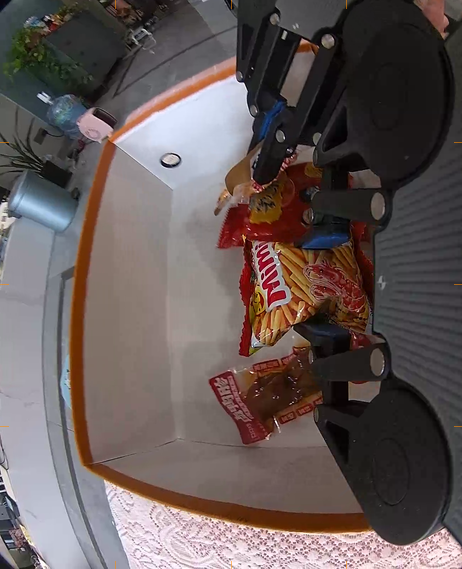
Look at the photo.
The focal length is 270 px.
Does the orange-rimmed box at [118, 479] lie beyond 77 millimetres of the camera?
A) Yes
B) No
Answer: A
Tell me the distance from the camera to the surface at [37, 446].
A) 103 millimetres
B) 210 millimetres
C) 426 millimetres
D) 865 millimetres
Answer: D
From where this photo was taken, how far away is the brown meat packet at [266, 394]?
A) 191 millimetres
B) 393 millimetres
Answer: A
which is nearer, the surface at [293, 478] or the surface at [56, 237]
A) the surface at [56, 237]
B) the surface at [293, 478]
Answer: B
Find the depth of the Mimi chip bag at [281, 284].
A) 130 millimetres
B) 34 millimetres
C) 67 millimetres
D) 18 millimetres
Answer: A
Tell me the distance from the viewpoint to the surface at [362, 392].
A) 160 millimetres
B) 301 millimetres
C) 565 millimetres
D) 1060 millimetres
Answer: A
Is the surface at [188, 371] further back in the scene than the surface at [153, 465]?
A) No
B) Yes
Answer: B
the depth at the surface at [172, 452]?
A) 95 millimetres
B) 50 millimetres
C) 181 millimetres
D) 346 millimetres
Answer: C
